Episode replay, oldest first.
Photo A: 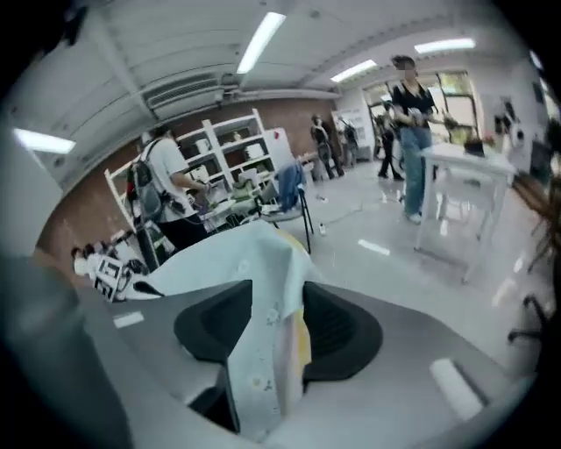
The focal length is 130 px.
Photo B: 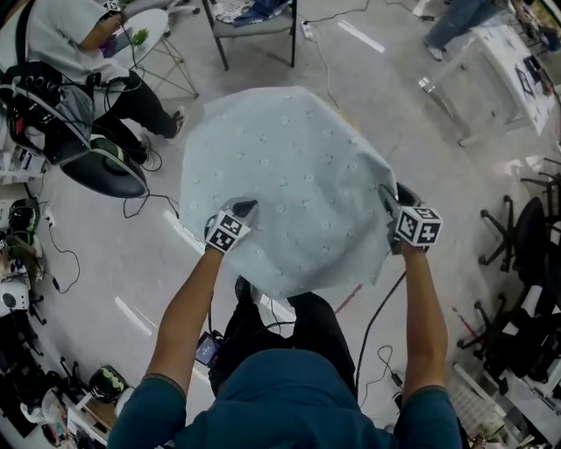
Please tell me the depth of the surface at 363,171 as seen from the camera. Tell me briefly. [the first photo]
About 3.08 metres from the camera.
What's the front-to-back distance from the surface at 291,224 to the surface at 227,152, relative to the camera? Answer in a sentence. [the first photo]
The surface at 227,152 is farther by 0.70 metres.
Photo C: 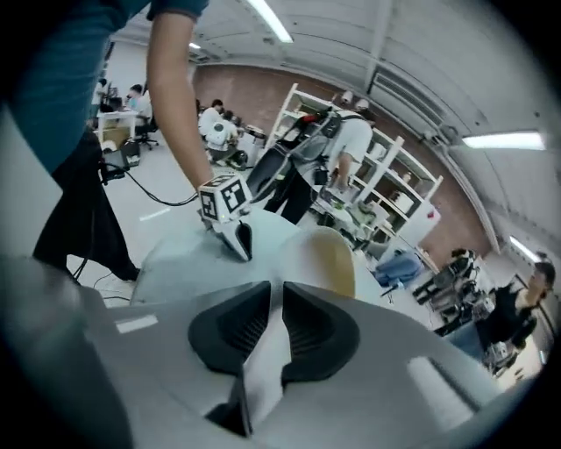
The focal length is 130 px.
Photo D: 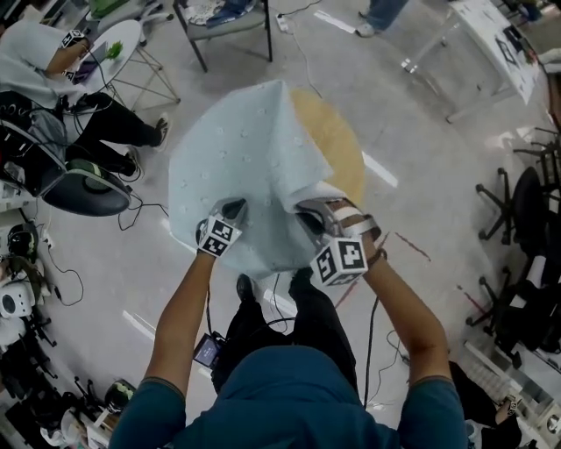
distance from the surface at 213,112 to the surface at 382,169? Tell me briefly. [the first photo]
Roughly 3.88 metres.
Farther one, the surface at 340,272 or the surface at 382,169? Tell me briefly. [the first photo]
the surface at 382,169
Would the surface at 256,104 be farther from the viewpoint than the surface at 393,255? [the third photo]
yes
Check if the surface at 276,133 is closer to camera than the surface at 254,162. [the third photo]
yes
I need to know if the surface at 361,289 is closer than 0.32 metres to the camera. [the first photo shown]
no
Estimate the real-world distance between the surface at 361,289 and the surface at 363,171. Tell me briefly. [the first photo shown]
Close to 3.33 metres.
